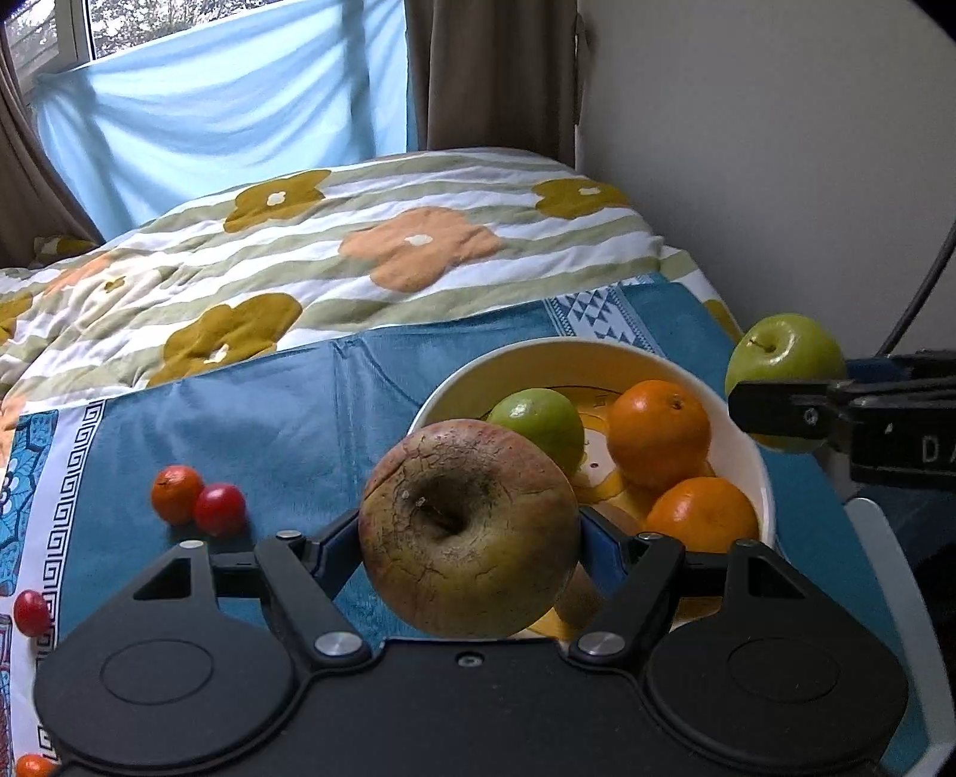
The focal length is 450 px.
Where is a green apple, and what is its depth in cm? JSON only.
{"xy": [542, 416], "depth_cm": 21.0}
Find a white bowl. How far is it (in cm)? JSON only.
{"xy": [549, 363], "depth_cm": 27.5}
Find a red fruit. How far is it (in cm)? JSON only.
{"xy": [217, 513], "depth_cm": 21.1}
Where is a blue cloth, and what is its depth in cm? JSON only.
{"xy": [287, 87], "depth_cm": 102.8}
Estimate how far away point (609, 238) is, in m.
0.742
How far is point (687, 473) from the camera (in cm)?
21.0
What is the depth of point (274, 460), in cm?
25.8
